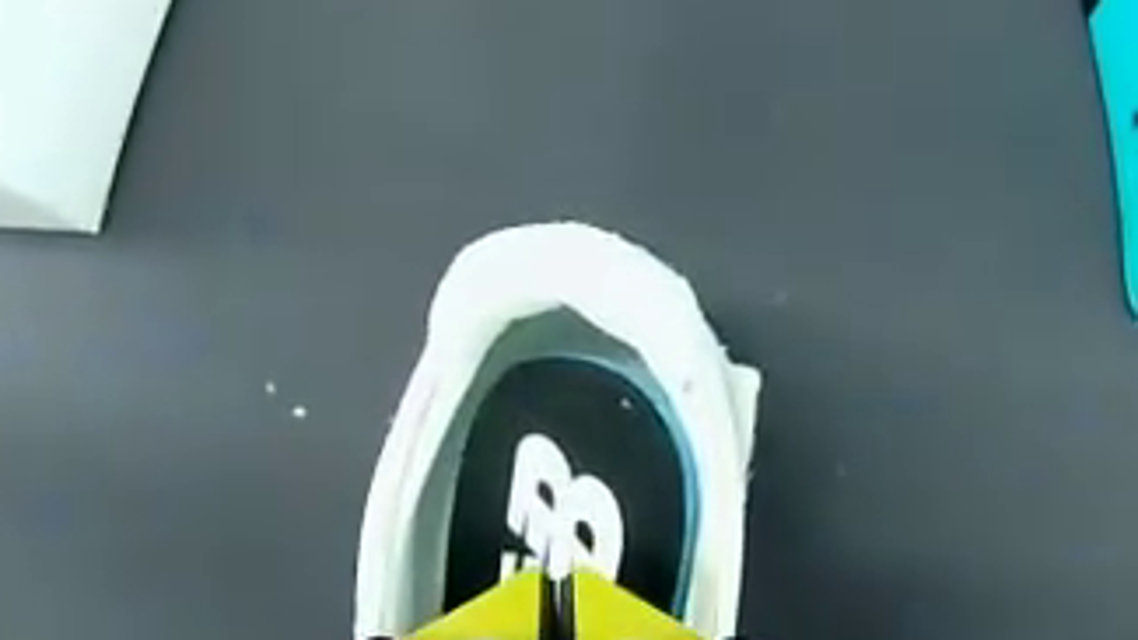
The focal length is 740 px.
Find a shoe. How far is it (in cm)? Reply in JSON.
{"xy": [576, 410], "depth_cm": 14.5}
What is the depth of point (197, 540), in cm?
23.7
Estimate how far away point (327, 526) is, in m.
0.23
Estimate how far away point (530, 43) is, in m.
0.26
